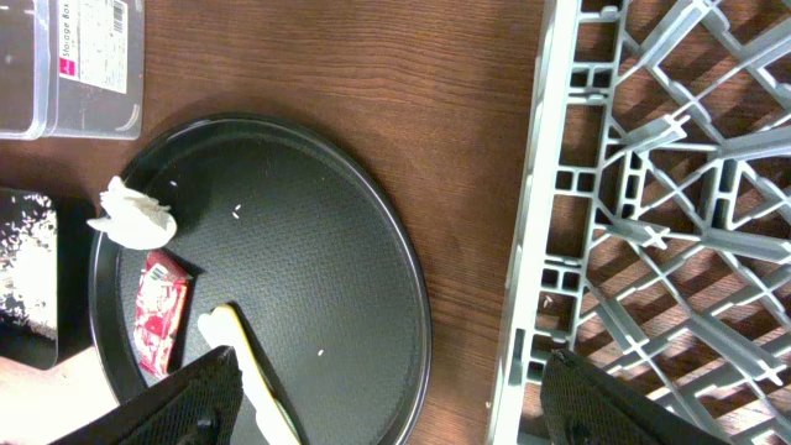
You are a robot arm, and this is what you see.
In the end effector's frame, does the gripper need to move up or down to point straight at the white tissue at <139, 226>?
down
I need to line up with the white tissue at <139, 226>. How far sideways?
230 mm to the left
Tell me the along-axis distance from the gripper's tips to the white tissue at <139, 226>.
approx. 251 mm
